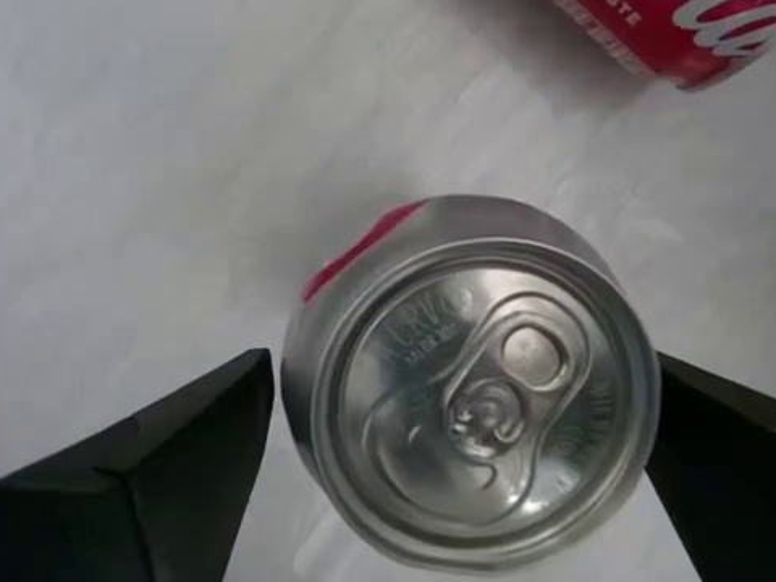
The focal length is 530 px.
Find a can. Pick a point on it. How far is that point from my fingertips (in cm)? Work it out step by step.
Where the fingertips would meet: pixel (443, 382), depth ≈ 10.9 cm
Can: pixel (469, 364), depth ≈ 8.1 cm
Forward = object depth − fingertip depth = 8.1 − 10.9 = -2.8 cm
Right of the fingertips ≈ 0.1 cm
Down from the fingertips ≈ -0.7 cm
Distance = √(forward² + right² + down²) = √((-2.8)² + 0.1² + (-0.7)²) = 2.9 cm
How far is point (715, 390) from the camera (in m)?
0.082
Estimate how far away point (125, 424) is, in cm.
7.2
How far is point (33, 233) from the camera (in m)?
0.186
